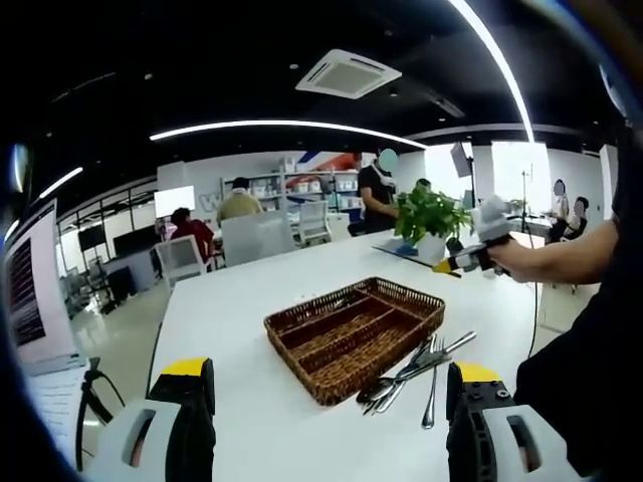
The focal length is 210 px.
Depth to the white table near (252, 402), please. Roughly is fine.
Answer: About 0.3 metres.
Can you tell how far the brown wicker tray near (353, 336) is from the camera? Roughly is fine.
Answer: About 0.4 metres.
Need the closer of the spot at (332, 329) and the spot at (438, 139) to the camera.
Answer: The spot at (332, 329).
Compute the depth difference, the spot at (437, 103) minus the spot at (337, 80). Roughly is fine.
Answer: About 0.9 metres.
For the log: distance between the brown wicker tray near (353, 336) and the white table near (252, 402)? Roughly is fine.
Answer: About 0.2 metres.
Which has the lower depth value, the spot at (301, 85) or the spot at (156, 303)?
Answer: The spot at (301, 85).
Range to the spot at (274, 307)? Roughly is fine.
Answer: About 0.6 metres.
